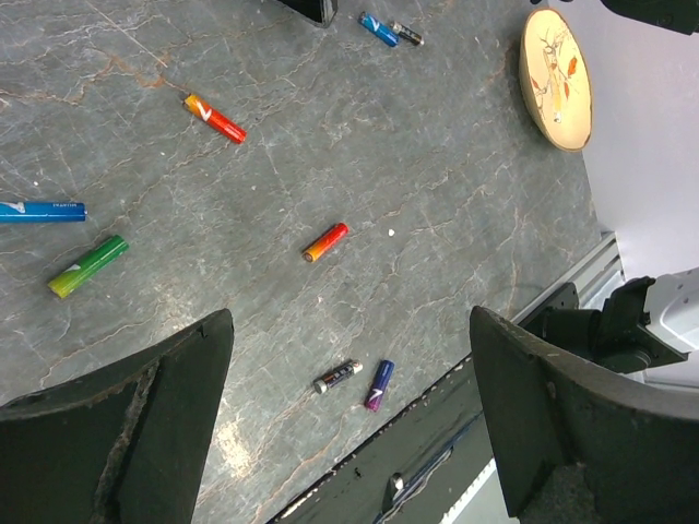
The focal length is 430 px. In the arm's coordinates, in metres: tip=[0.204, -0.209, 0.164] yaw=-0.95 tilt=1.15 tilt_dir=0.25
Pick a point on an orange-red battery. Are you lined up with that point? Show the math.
Orange-red battery: at (194, 104)
Spot straight below the gripper: (194, 322)
Gap right in the picture ≈ -0.011 m
Gap up in the picture ≈ 0.137 m
Picture right, in the arm's axes = (cos(yaw), sin(yaw)) = (cos(-0.95), sin(-0.95)) = (0.582, -0.813)
Picture up, in the arm's axes = (-sin(yaw), cos(yaw)) = (0.813, 0.582)
Move = gap right * picture right + gap up * picture up = -0.011 * (0.582, -0.813) + 0.137 * (0.813, 0.582) = (0.105, 0.089) m
Target = tip + move = (0.204, -0.209) + (0.105, 0.089) = (0.309, -0.120) m
Distance to move = sqrt(0.105^2 + 0.089^2) = 0.138 m
Lined up (within 0.02 m)? 0.138 >= 0.02, so no
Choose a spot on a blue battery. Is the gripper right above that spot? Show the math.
Blue battery: at (367, 21)
Spot straight below the gripper: (194, 322)
Gap right in the picture ≈ 0.134 m
Gap up in the picture ≈ 0.266 m
Picture right, in the arm's axes = (cos(yaw), sin(yaw)) = (cos(-0.95), sin(-0.95)) = (0.582, -0.813)
Picture up, in the arm's axes = (-sin(yaw), cos(yaw)) = (0.813, 0.582)
Move = gap right * picture right + gap up * picture up = 0.134 * (0.582, -0.813) + 0.266 * (0.813, 0.582) = (0.294, 0.046) m
Target = tip + move = (0.204, -0.209) + (0.294, 0.046) = (0.498, -0.163) m
Distance to move = sqrt(0.294^2 + 0.046^2) = 0.298 m
Lined up (within 0.02 m)? 0.298 >= 0.02, so no
